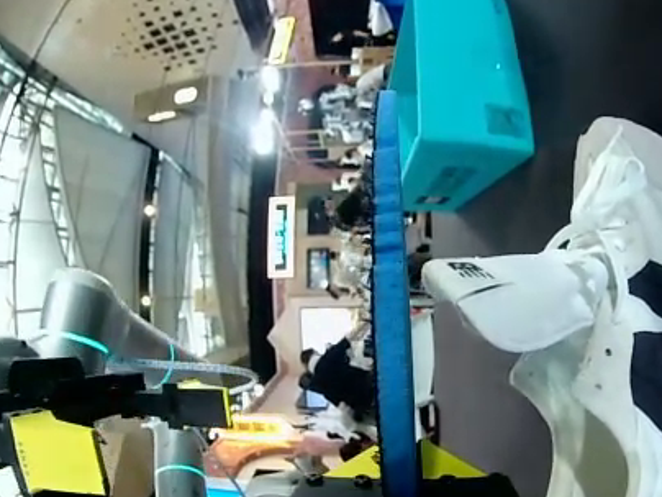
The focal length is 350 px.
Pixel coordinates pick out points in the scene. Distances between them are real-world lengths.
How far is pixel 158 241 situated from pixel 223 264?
139.9cm

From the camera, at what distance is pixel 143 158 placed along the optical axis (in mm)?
5652

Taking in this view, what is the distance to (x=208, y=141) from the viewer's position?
6069 mm

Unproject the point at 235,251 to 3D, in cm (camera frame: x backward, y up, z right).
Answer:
(-655.7, -1.1, -186.7)

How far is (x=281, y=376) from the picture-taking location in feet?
20.575

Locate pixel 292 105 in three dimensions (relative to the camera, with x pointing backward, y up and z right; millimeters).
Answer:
(-5825, 2557, -780)

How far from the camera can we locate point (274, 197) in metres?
6.415

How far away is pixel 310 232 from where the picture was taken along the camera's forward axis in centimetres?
613.4

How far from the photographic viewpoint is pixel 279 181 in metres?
6.375

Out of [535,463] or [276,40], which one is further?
[276,40]

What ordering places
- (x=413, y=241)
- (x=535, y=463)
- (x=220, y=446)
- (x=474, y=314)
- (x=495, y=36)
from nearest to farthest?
1. (x=474, y=314)
2. (x=535, y=463)
3. (x=495, y=36)
4. (x=413, y=241)
5. (x=220, y=446)

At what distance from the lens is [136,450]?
4026 mm

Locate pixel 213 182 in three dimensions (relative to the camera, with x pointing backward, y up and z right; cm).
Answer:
(-625.2, 129.2, -224.5)

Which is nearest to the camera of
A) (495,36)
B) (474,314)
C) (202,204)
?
(474,314)

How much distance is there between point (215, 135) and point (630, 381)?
6776mm

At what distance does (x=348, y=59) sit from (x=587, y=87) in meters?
5.723

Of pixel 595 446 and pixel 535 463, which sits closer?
pixel 595 446

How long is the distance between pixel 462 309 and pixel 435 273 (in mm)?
28

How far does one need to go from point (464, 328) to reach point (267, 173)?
6208 mm

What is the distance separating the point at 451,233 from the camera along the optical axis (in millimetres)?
725

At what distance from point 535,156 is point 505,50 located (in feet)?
0.533

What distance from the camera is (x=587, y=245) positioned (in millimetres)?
140

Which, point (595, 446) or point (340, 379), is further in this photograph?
point (340, 379)
